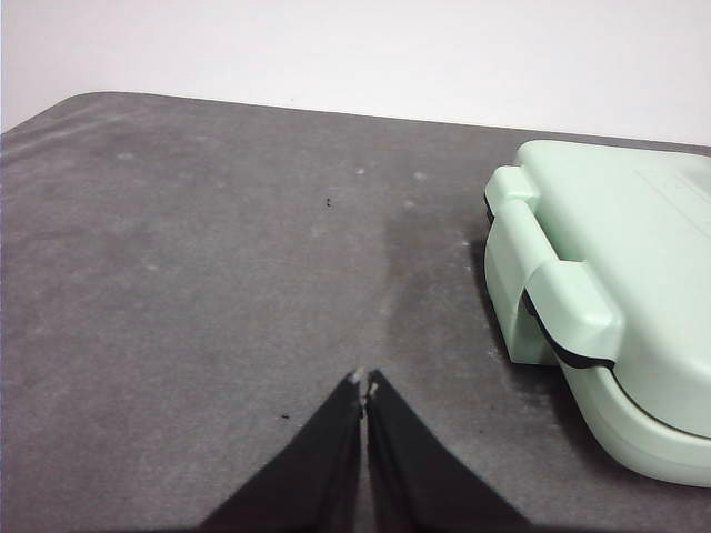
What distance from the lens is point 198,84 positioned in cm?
66.2

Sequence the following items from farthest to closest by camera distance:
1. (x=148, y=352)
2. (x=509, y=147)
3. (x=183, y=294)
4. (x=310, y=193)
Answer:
(x=509, y=147) → (x=310, y=193) → (x=183, y=294) → (x=148, y=352)

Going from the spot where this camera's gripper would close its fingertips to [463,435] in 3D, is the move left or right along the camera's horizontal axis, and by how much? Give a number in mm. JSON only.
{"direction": "right", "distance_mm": 49}

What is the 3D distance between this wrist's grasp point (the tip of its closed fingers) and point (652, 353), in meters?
0.131

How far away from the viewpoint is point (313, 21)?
24.55 inches

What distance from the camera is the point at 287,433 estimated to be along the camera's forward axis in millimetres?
246

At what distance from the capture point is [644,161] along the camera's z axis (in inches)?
14.02

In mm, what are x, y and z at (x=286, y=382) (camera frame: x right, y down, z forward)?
(-42, 63, 273)

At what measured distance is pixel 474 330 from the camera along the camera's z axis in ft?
1.056

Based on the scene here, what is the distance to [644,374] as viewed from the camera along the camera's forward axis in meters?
0.198

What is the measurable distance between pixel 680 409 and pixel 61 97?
2.487 feet

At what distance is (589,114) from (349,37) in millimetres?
340

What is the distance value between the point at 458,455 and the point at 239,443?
0.343ft

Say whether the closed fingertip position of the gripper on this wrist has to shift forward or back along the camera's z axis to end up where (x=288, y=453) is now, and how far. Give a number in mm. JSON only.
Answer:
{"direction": "back", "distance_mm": 40}

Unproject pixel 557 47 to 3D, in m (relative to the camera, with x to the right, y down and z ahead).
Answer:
(0.245, -0.279, 0.643)

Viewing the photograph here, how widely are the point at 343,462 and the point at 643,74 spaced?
2.428 feet

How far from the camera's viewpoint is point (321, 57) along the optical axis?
0.646m

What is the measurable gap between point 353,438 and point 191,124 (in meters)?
0.569

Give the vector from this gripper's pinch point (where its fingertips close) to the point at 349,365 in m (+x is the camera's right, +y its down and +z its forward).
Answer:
(-0.009, 0.027, 0.164)

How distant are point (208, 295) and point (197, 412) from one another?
0.096 metres

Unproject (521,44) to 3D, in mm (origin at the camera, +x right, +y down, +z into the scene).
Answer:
(199, -281, 641)

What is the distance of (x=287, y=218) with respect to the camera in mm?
424

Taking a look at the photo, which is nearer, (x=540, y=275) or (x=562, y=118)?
(x=540, y=275)

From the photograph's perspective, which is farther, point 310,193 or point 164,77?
point 164,77

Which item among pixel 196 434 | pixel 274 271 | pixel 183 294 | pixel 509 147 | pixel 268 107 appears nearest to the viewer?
pixel 196 434

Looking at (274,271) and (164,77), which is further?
(164,77)

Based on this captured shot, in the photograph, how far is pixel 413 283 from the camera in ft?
1.180
